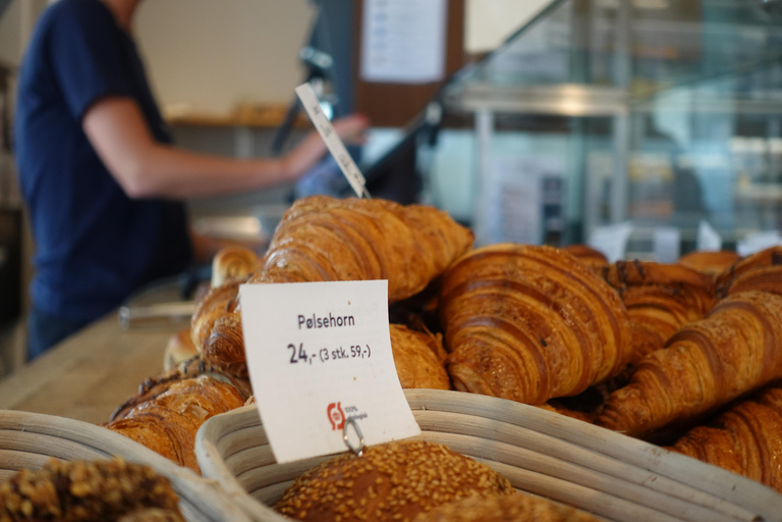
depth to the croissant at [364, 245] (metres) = 0.58
